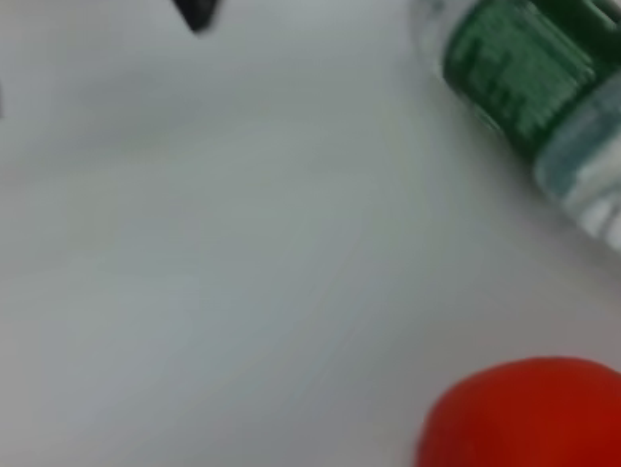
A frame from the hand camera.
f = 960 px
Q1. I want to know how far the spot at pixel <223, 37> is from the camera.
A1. 40.4 cm

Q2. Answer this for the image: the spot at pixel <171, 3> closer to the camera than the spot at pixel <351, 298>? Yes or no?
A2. no

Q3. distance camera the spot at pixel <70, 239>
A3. 36.5 cm

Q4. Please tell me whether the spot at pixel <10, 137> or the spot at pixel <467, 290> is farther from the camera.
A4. the spot at pixel <10, 137>

